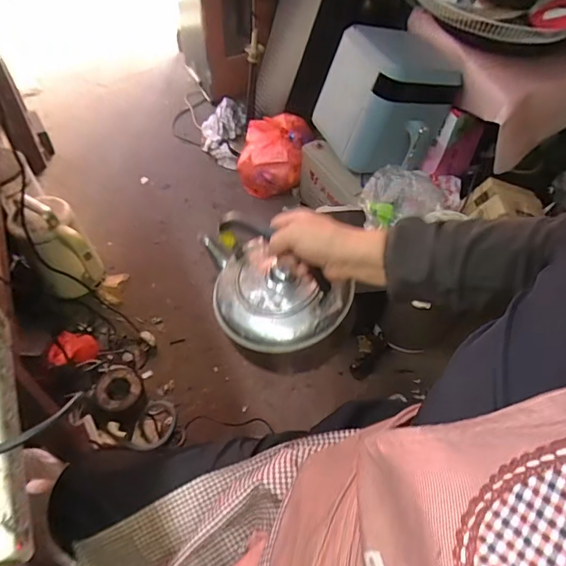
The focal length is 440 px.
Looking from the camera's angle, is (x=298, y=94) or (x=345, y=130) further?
(x=298, y=94)

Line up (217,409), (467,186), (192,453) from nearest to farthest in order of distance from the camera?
(192,453) → (217,409) → (467,186)

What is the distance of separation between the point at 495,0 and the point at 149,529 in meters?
1.418

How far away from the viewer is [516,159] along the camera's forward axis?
1.202 metres

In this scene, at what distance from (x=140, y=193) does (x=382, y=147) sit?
2.897 ft

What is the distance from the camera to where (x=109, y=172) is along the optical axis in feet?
5.393

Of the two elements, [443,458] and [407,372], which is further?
[407,372]

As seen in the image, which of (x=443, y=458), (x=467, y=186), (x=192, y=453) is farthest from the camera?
(x=467, y=186)

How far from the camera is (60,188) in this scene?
162.0 cm

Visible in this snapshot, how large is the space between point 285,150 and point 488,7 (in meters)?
0.671

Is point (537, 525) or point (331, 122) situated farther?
point (331, 122)

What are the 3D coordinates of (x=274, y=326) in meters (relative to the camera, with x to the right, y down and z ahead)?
(-0.013, 0.066, 0.677)

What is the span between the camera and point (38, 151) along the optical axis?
160.7cm

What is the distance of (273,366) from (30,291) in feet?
2.780

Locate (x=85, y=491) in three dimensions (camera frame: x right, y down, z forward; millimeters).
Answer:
(-242, 255, 545)

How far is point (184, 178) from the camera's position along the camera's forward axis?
64.53 inches

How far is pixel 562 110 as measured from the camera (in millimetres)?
1167

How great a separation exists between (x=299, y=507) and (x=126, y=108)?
1.858 meters

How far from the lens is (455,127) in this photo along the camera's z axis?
1.312m

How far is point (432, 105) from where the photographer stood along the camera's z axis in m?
1.250

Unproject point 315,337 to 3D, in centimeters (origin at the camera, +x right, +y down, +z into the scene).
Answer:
(4.8, 8.2, 66.9)

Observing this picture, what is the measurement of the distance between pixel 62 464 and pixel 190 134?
1351 mm

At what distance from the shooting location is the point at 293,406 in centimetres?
116.1
